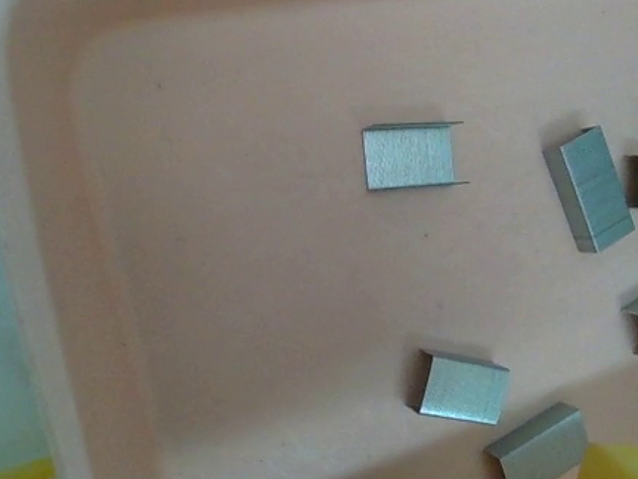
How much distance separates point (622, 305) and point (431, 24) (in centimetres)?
8.2

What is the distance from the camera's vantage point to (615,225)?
0.439 feet

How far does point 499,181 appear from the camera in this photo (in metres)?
0.127

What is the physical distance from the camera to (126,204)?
102 mm

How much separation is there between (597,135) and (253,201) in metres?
0.080

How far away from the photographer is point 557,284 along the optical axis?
5.24 inches

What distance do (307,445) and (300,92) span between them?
6.9 centimetres

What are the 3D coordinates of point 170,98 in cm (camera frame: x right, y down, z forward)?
(-2.6, -2.5, 10.4)

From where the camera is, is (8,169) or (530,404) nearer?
(8,169)

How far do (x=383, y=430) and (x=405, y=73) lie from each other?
0.242 ft

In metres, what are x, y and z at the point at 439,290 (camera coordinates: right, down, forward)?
(0.026, 0.011, 0.123)

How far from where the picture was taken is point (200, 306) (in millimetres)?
107

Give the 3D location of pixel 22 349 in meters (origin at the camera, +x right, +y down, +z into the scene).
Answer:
(-0.045, 0.017, 0.088)

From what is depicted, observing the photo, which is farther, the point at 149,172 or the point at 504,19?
the point at 504,19

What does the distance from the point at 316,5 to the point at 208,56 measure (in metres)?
0.024

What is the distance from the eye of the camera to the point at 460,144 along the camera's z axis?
124 mm

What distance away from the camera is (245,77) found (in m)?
0.108

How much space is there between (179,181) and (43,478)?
0.170 ft

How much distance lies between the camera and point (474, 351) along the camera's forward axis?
126mm

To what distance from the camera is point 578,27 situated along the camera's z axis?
0.436ft
